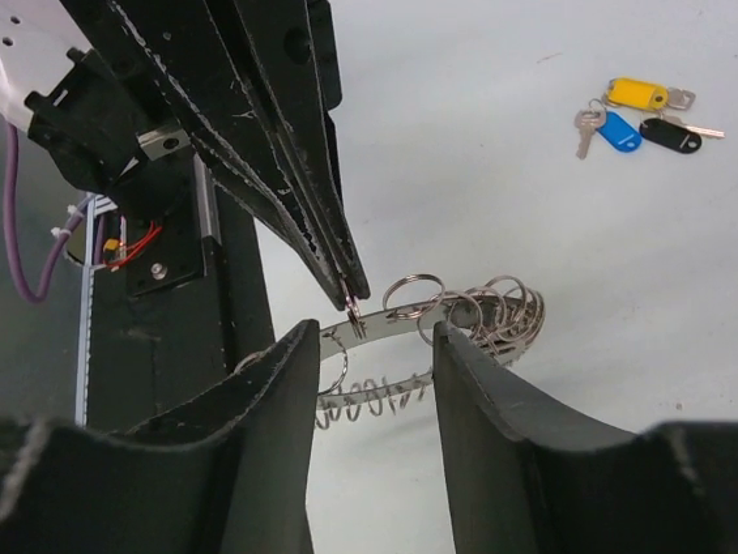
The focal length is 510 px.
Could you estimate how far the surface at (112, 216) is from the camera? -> ~51.3 centimetres
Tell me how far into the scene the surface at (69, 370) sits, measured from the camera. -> ~43.2 centimetres
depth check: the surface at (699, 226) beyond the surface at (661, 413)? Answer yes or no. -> yes
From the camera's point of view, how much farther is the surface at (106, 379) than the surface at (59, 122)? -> ~5.5 centimetres
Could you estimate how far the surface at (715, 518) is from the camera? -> ~3.0 centimetres
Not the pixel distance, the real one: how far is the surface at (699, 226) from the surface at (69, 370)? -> ~51.3 centimetres
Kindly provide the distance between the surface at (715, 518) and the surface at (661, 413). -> ~33.4 centimetres
